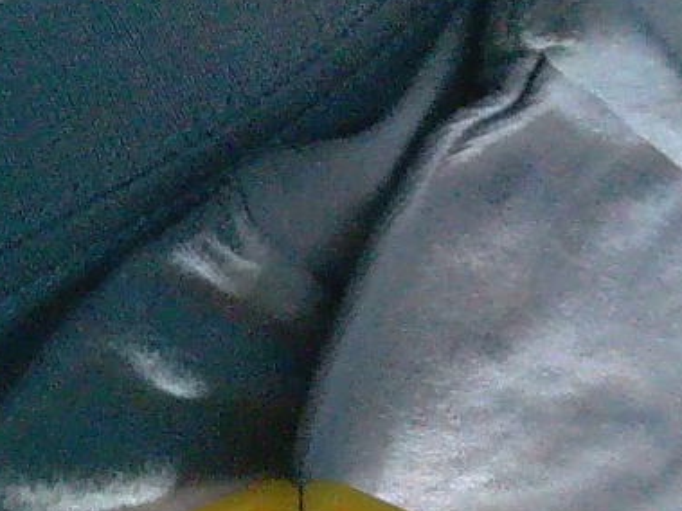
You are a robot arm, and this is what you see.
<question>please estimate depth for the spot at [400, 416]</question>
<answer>4.3 inches</answer>
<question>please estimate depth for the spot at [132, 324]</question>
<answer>3.5 inches</answer>
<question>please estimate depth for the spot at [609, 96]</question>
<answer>4.2 inches</answer>
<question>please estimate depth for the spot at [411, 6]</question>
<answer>3.7 inches</answer>
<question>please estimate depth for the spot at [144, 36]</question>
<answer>3.2 inches</answer>
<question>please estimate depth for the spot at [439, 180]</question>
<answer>3.9 inches</answer>
